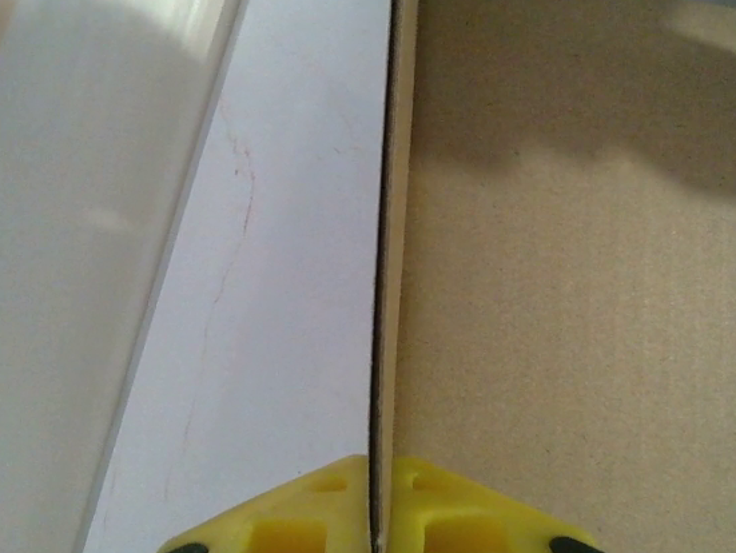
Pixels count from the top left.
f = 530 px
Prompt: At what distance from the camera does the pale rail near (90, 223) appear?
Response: about 357 mm

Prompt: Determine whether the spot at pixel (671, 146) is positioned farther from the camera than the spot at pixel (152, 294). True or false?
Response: false

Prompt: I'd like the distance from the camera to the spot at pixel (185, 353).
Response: about 345 mm

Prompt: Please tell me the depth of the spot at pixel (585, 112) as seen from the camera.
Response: about 176 mm

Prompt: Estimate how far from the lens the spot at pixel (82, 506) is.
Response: about 388 mm

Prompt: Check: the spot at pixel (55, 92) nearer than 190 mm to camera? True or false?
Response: false

